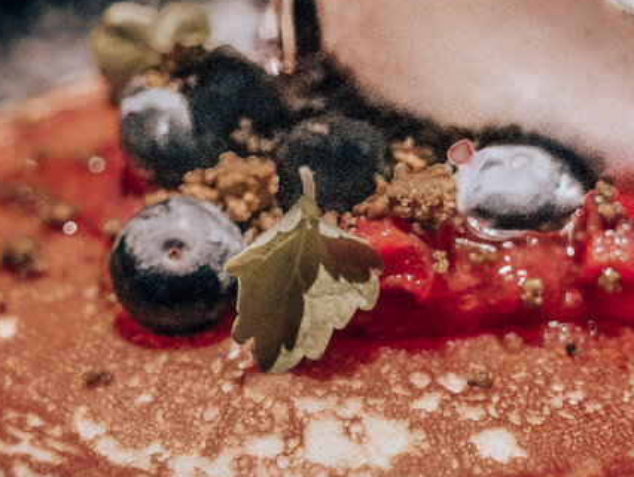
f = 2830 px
Query: In this picture, how far from the camera is the pancake at [381, 462] in m?
Result: 0.357 m
Query: How far is the small green leaf garnish at [301, 286] from where the picture was taken in m?
Result: 0.358 m
Query: camera to the blueberry at [176, 264] distance pls
I need it in m.
Result: 0.365 m
Query: Give the depth of the point at [602, 254] relative to the camera. I need it in m.
Result: 0.368 m
Query: what depth is the point at [110, 327] at
I need it in m.
Result: 0.377 m
Query: Is the gap between the camera and the point at [98, 409] smaller than 0.2 m? (yes/no)
Result: no
